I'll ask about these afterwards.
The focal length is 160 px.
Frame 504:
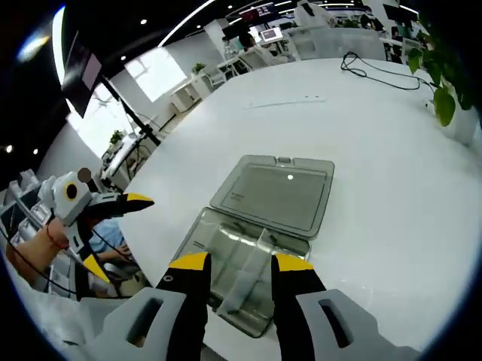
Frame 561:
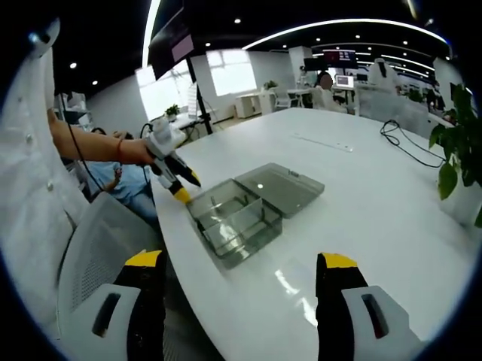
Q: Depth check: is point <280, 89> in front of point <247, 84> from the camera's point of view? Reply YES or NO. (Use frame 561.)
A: YES
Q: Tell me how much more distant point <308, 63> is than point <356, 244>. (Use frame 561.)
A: 2502mm, approximately.
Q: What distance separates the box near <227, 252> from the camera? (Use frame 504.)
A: 220mm.
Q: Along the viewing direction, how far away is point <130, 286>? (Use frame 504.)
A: The camera is 1119mm from point <130, 286>.
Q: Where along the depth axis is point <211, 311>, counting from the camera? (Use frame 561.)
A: Roughly 162mm from the viewpoint.
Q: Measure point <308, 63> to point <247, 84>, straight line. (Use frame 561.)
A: Close to 2703mm.
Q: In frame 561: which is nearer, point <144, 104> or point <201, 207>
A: That would be point <201, 207>.
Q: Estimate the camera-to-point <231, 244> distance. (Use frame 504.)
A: Roughly 225mm from the viewpoint.
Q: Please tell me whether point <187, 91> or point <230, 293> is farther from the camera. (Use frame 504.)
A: Looks like point <187, 91>.
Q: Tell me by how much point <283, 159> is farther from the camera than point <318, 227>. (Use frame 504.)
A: Roughly 91mm.
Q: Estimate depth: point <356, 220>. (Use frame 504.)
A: Depth: 161mm.
